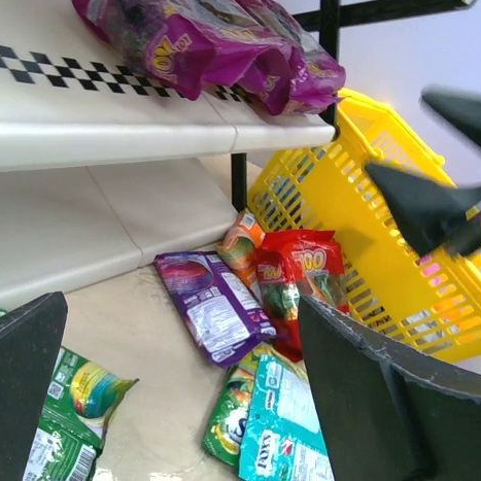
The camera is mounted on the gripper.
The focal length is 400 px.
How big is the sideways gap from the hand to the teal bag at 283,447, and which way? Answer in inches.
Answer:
3.7 inches right or so.
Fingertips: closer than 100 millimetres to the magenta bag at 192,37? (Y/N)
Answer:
N
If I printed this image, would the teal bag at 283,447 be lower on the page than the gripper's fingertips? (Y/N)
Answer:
Y.
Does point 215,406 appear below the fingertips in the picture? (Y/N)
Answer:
Y.
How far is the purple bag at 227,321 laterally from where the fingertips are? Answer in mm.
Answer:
Just about 39 millimetres right.
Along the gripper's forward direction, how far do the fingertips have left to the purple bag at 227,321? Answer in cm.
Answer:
16.8 centimetres forward.
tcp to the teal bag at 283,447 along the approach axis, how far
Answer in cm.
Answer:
About 3.5 centimetres, forward only.
